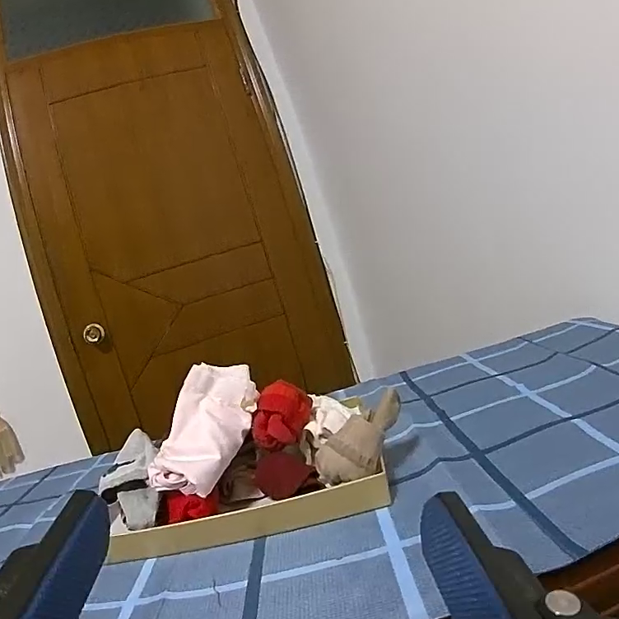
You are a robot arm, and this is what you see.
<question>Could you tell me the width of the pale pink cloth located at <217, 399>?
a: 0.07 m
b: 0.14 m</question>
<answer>a</answer>
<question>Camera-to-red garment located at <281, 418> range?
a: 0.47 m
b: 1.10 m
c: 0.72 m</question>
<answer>a</answer>
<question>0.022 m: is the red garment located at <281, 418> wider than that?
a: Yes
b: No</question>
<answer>a</answer>
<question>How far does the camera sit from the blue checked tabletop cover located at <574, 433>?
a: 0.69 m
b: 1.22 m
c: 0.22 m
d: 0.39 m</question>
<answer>d</answer>
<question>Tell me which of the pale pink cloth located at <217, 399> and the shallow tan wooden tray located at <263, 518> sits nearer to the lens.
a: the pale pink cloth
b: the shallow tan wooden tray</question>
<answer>b</answer>
